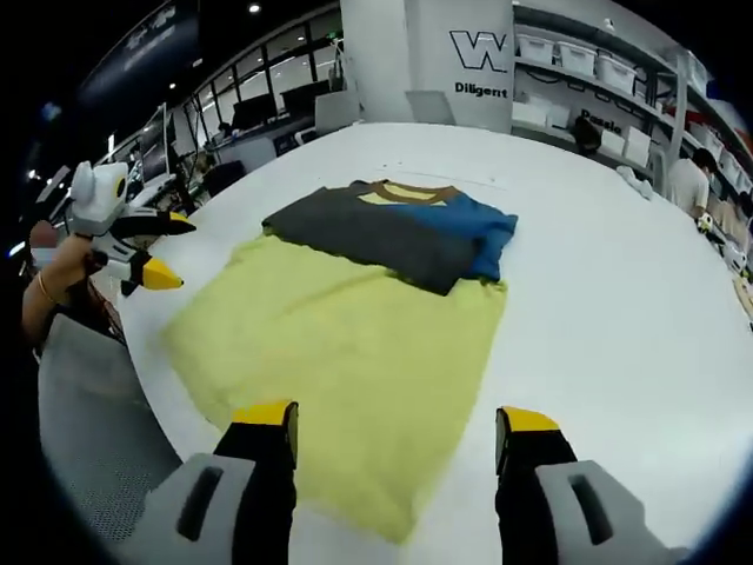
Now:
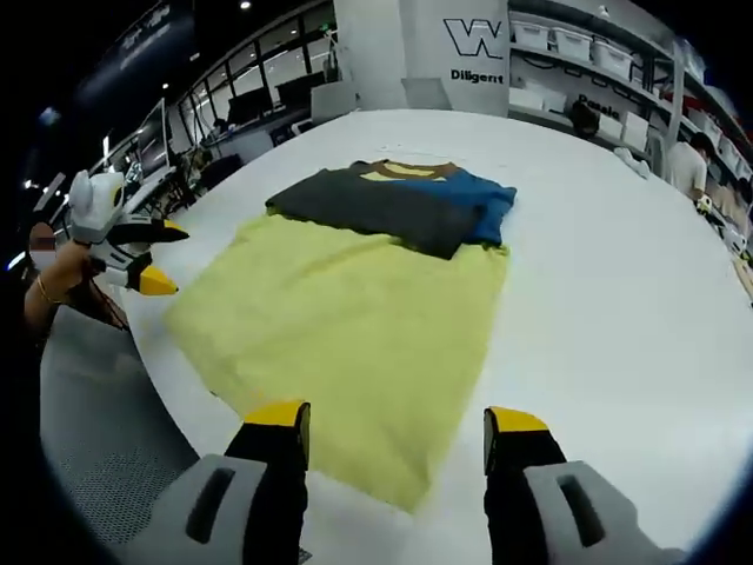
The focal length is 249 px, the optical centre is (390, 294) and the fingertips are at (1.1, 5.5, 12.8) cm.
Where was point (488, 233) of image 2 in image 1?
[487, 268]
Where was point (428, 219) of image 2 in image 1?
[426, 252]
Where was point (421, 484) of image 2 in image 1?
[409, 520]
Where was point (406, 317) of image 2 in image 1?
[400, 356]
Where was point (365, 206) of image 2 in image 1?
[362, 234]
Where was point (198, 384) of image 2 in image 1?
[192, 408]
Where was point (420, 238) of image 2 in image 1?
[416, 272]
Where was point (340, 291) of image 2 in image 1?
[334, 325]
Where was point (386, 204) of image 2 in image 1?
[383, 232]
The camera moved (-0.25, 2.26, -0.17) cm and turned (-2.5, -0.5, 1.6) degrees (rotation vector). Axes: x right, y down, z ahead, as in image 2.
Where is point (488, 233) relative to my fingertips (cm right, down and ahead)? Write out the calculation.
Match in image 1: (487, 268)
Lens distortion: too large to triangulate
Estimated depth ≈ 22.9 cm
Right of the camera ≈ 9.8 cm
Down from the camera ≈ -6.1 cm
From the fingertips = (right, down, depth) − fingertips = (9.8, -6.1, 22.9) − (1.1, 5.5, 12.8) = (8.7, -11.6, 10.1) cm
Is that point where the fingertips would close? no
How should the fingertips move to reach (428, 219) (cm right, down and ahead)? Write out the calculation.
Match in image 1: (426, 252)
Lens distortion: small
Without the rotation = (426, 252) rotated by (2.5, 0.5, -1.6) degrees = (427, 240)
Shift in y = 240 − 219 = 21 px
Pixels from centre = 240 − 294 = -54 px
Depth = (focal length × move down − pixels from centre × move ahead) ÷ shift = (249 × 2.26 − (-54) × (-0.17)) ÷ 21 = (562.74 − 9.18) ÷ 21 = 553.56 ÷ 21 = 26.4 cm
Right of the camera ≈ 4.3 cm
Down from the camera ≈ -8.3 cm
From the fingertips = (right, down, depth) − fingertips = (4.3, -8.3, 26.4) − (1.1, 5.5, 12.8) = (3.2, -13.8, 13.6) cm
Is that point where the fingertips would close? no
